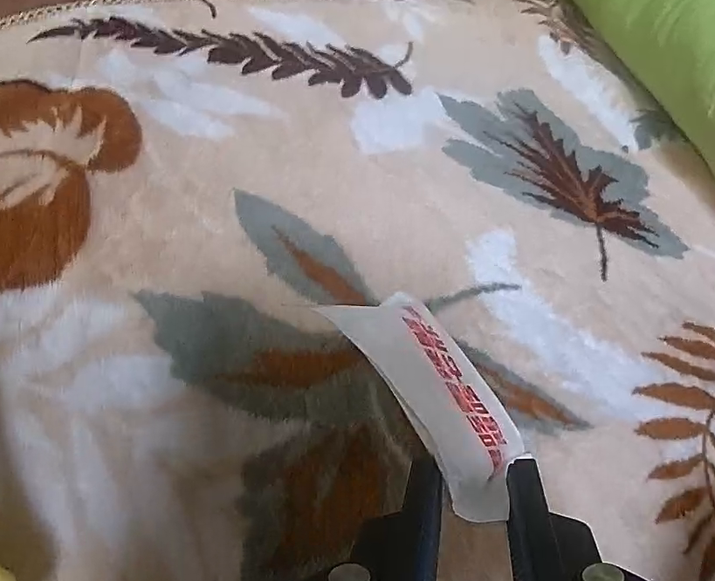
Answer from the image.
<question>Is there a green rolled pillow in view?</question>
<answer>yes</answer>
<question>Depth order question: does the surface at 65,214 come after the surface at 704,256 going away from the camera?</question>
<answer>no</answer>
